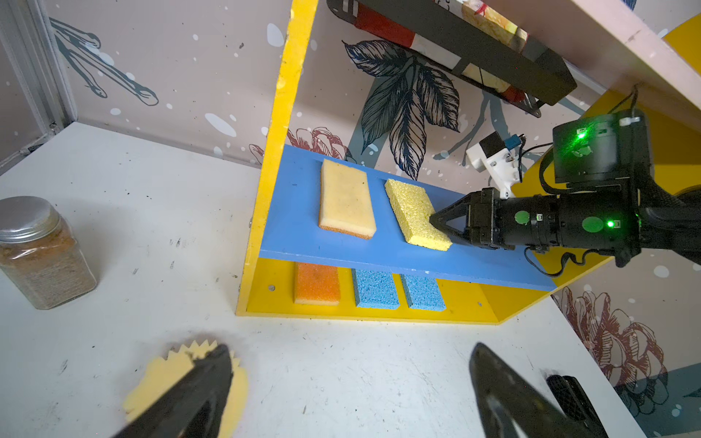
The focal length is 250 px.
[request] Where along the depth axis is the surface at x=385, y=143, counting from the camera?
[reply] Somewhere near 60.8 cm.
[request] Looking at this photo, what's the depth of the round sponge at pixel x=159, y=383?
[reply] Approximately 23.7 cm.
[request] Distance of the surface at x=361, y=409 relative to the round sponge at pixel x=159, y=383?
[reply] About 23.3 cm.
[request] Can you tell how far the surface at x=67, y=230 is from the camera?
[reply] It's about 24.5 cm away.
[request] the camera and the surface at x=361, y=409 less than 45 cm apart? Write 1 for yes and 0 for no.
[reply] 1
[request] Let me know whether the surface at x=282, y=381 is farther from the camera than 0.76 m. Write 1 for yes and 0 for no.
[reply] 0
